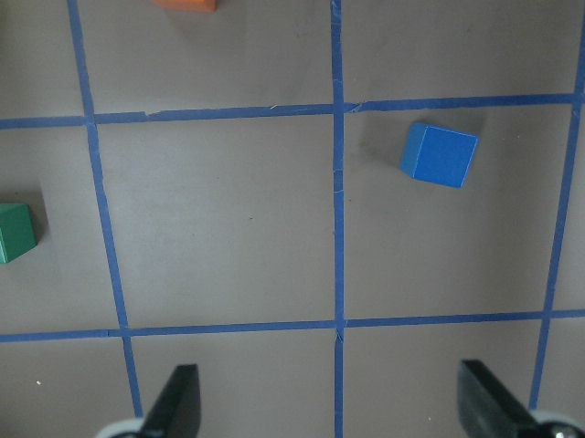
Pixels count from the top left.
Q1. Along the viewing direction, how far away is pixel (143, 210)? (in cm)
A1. 44.3 cm.

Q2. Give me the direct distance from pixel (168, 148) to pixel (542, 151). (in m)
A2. 0.377 m.

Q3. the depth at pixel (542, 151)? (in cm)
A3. 42.9 cm.

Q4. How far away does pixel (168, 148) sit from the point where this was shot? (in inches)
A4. 16.7 in.

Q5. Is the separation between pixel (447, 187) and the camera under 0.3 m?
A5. Nope.

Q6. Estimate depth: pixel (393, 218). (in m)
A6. 0.448 m.

